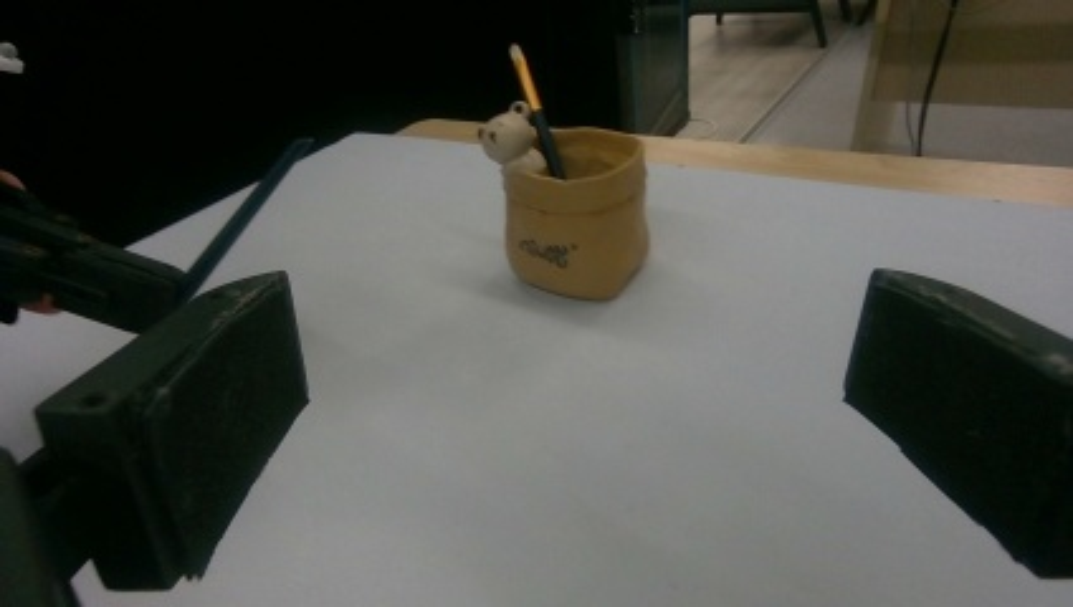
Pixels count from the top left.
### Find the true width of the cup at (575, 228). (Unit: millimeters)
about 75 mm

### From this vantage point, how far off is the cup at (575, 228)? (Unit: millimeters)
about 286 mm

